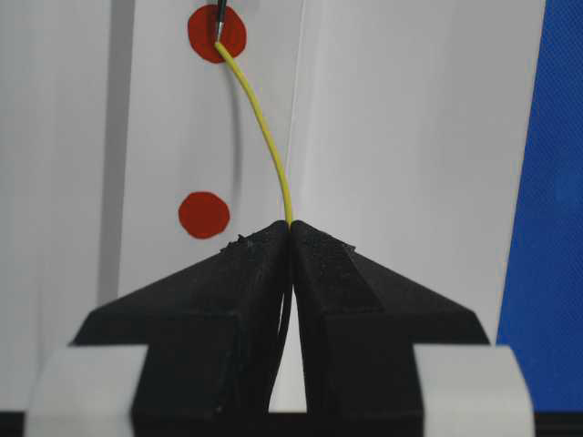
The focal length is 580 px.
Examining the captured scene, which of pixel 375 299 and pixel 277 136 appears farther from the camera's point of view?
pixel 277 136

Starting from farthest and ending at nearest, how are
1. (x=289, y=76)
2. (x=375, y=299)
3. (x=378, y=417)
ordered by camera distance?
(x=289, y=76) > (x=375, y=299) > (x=378, y=417)

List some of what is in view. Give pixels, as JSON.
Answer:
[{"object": "solder", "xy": [264, 127]}]

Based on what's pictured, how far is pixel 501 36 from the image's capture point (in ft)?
0.626

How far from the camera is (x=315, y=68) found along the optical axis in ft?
0.635

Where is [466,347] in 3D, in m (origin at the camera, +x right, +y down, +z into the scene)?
(0.022, 0.016, 0.069)

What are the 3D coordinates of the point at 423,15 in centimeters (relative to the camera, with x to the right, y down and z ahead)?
(4.7, -6.6, 19.1)

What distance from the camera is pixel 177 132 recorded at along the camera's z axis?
7.27 inches

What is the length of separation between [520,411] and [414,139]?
5.64 inches

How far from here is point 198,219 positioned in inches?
7.52

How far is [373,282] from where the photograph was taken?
9.8 cm

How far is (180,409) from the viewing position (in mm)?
60

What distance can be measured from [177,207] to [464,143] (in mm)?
99

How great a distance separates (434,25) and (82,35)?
117mm

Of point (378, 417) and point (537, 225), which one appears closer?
point (378, 417)

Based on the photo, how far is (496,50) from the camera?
0.628ft

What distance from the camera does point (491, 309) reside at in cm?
21.2

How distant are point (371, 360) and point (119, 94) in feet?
0.505
